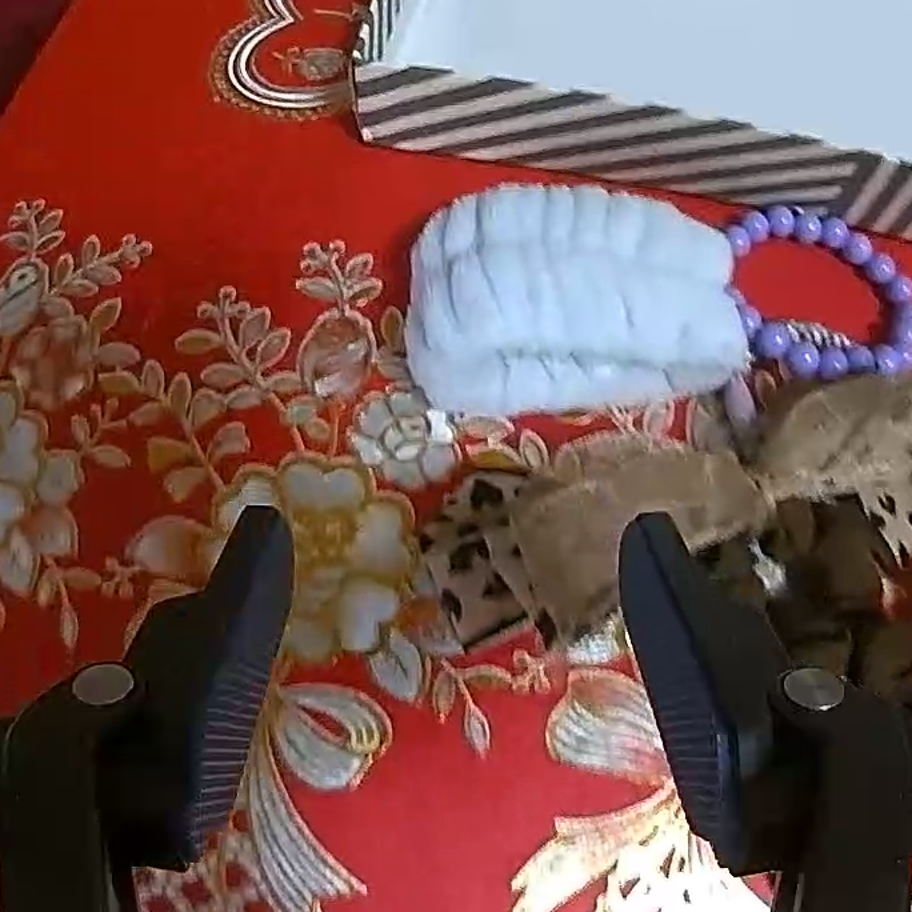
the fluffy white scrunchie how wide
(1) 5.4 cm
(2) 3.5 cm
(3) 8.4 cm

(1)

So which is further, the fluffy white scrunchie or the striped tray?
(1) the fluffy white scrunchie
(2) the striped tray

(2)

